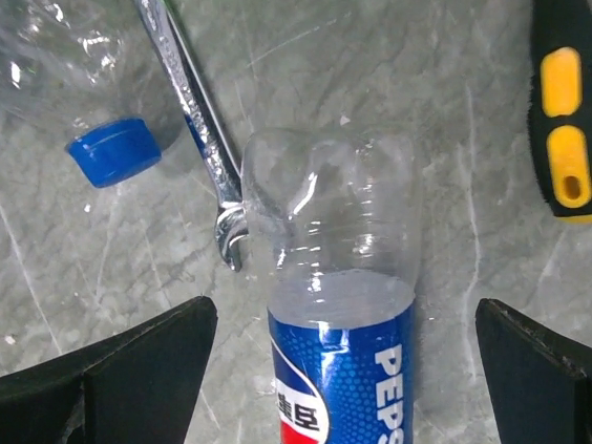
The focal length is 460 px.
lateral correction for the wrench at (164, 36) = left by 78 millimetres
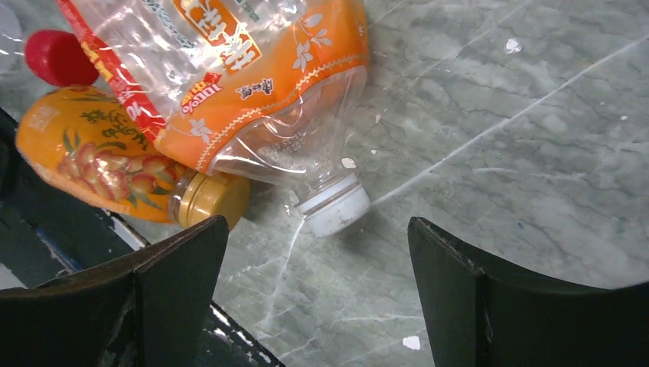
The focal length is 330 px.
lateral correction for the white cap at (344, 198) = right by 11 millimetres
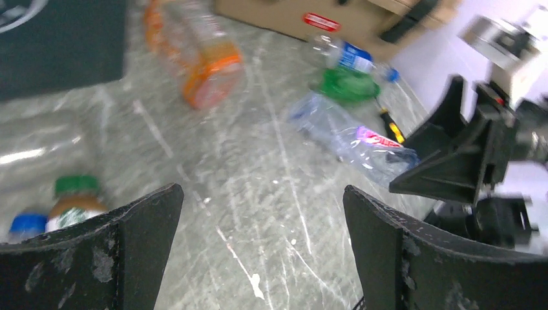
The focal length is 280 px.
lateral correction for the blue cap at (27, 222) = left by 240 millimetres
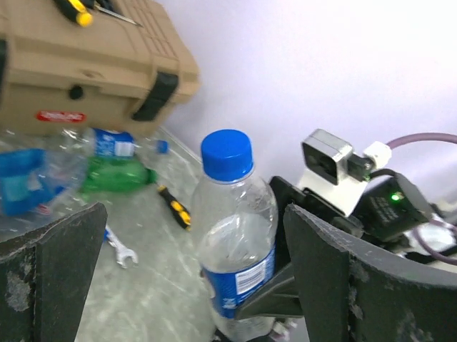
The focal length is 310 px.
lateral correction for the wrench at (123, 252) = left by 130 millimetres
